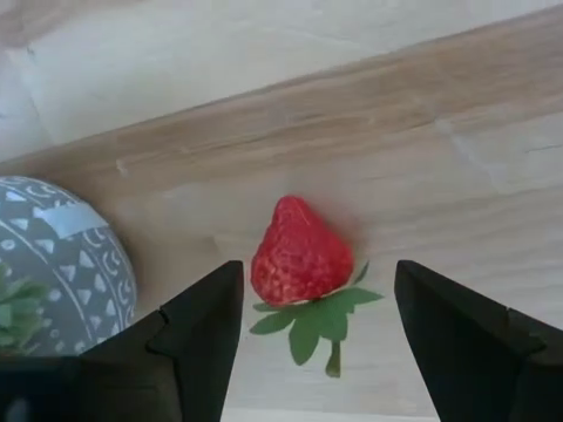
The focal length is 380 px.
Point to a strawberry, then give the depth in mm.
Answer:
[299,257], 112 mm

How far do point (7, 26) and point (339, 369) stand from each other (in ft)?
0.591

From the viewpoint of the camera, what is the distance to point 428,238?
121mm

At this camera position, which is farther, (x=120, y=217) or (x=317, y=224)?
(x=120, y=217)

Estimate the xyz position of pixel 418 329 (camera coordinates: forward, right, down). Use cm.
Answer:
(9.1, 3.3, 2.9)

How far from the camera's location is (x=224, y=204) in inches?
5.47

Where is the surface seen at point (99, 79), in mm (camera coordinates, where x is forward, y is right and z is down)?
(133, -63, -46)

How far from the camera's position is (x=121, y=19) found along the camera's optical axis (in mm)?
121

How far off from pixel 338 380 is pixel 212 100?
0.123m

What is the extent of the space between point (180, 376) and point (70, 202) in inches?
4.20

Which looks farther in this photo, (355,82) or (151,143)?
(151,143)

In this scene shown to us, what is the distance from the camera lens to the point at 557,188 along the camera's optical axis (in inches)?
4.07

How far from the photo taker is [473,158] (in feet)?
0.350

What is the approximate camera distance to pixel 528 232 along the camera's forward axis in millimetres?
111

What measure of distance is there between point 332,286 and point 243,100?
64 mm

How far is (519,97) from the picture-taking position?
0.319 feet

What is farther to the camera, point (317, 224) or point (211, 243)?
point (211, 243)

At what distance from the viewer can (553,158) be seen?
0.101m
